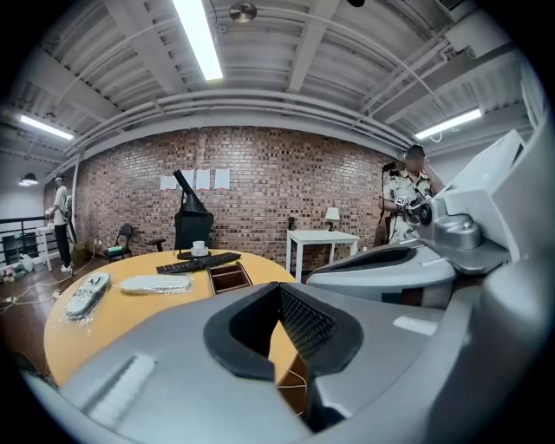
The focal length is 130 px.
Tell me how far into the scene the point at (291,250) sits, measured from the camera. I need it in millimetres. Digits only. 2004
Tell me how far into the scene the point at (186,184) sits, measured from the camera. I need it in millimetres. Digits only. 670
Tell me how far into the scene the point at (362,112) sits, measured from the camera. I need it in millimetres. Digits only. 1558
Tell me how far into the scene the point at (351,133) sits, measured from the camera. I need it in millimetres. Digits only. 2051
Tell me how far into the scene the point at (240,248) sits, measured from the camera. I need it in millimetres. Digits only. 1912
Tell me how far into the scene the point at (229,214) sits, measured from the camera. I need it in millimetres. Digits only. 1854
